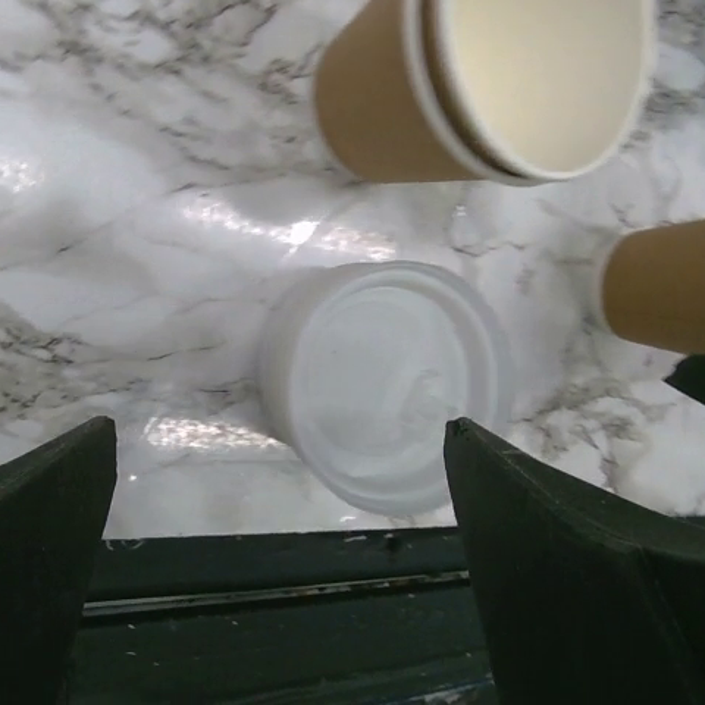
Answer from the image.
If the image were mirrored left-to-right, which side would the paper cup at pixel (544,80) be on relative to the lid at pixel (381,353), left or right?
left
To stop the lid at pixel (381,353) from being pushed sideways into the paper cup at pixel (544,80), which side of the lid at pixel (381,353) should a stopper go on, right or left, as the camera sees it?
right
